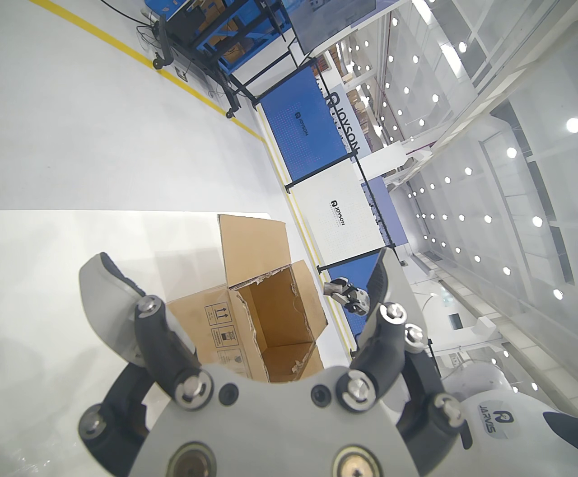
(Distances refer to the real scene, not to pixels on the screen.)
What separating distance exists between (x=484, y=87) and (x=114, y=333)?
5.58 m

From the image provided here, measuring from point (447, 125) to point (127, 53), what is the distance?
5535mm

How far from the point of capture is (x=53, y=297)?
0.878ft

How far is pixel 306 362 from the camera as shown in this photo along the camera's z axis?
1.664 feet

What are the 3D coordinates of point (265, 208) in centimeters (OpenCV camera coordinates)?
(-13.0, -39.8, 251.7)

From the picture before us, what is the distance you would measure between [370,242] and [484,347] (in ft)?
15.55

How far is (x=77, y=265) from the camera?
306 millimetres

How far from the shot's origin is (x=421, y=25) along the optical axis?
3.52 metres

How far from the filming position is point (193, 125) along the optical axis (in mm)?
1826

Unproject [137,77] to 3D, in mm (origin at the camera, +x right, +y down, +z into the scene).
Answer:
(-963, -1143, 1423)

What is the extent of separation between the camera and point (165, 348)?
6.9 cm

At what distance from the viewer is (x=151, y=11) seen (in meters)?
1.74

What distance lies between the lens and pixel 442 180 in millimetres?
5769

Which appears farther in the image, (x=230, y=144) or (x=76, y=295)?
(x=230, y=144)

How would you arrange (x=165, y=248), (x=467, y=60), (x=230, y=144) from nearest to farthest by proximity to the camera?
(x=165, y=248)
(x=230, y=144)
(x=467, y=60)

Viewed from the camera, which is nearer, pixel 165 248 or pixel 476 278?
pixel 165 248

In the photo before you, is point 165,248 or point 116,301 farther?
point 165,248

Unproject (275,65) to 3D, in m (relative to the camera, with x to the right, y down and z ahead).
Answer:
(-0.011, -2.400, 2.843)

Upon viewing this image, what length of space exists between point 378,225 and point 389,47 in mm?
4666

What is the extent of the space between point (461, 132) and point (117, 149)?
602.9 centimetres

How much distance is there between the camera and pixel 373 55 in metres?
4.99

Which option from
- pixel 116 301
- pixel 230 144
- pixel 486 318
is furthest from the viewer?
pixel 486 318

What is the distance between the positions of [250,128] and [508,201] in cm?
526.0
